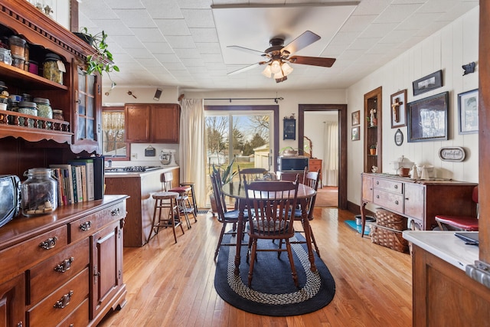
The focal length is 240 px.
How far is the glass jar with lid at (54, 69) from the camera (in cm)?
146.6
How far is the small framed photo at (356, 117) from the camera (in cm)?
469.5
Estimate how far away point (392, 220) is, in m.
3.010
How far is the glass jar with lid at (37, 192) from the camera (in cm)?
135.4
